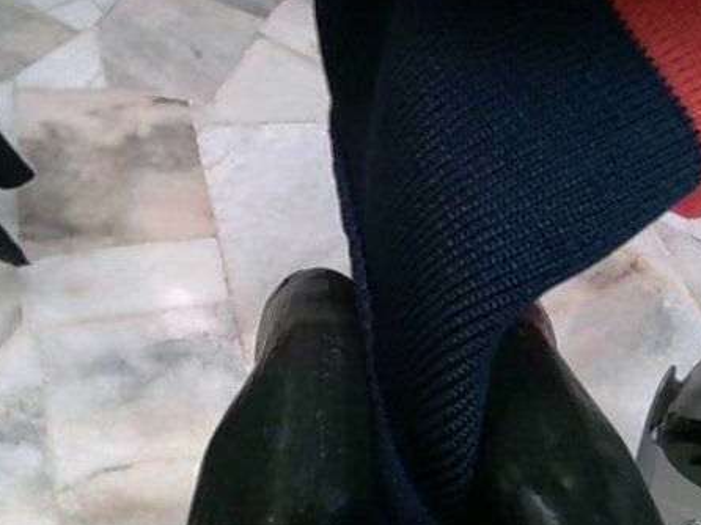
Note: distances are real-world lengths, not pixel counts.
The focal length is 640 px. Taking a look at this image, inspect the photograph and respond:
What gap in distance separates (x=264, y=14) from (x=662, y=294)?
84.4 cm

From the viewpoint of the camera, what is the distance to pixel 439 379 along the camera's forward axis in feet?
0.196

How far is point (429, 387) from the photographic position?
2.37 inches

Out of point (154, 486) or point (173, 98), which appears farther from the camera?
point (173, 98)

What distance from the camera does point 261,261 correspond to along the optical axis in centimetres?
94.3

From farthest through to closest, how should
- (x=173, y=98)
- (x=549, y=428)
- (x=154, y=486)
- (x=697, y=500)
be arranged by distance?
(x=173, y=98), (x=154, y=486), (x=697, y=500), (x=549, y=428)

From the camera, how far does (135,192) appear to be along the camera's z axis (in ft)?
3.312

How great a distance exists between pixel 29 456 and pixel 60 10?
2.801 feet

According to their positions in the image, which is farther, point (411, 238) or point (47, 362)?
point (47, 362)

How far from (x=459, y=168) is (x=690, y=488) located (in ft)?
1.697

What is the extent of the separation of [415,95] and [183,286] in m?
0.905

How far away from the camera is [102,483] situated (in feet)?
2.647

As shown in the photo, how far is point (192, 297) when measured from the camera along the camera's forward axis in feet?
3.020

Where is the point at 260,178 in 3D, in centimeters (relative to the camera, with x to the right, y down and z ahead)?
(-14.4, -13.4, 101.3)

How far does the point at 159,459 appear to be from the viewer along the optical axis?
0.818 metres

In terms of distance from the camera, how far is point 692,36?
0.185 ft

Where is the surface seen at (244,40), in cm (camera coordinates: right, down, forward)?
(-19.5, -40.8, 116.0)

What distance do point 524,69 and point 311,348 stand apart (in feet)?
0.109

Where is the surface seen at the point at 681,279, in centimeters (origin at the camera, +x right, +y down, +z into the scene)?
(47.9, 2.4, 91.6)

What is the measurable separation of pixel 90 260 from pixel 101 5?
1.864ft

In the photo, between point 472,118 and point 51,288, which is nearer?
point 472,118

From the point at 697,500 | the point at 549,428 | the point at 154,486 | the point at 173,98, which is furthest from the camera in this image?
the point at 173,98

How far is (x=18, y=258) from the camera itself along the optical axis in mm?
888
